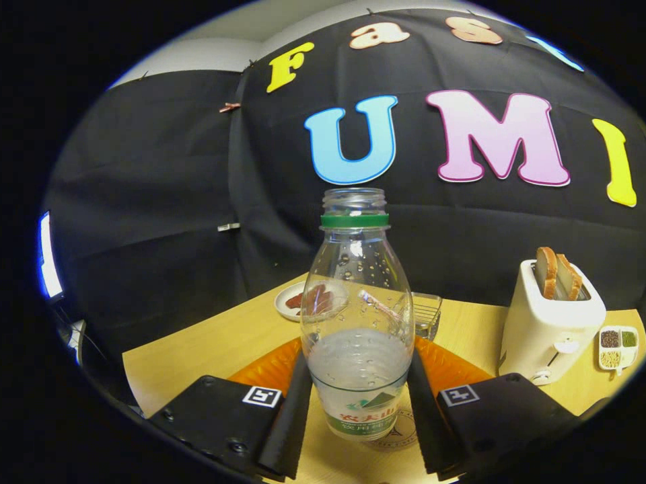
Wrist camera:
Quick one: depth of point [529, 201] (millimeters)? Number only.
325
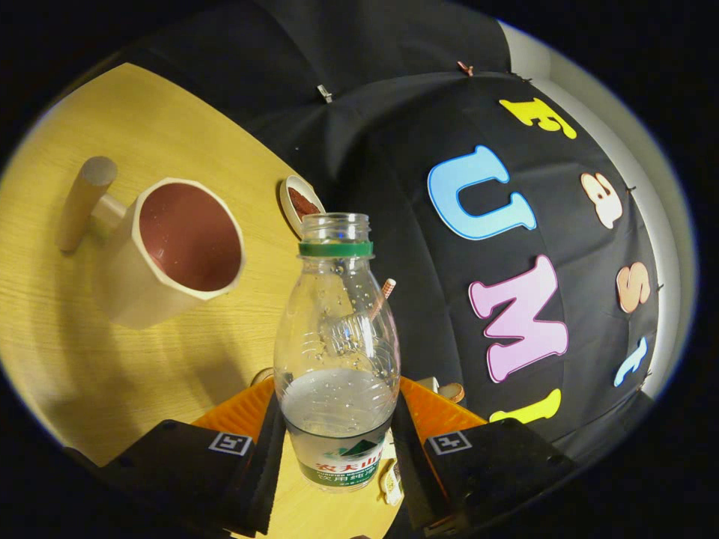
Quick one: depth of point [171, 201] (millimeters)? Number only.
116
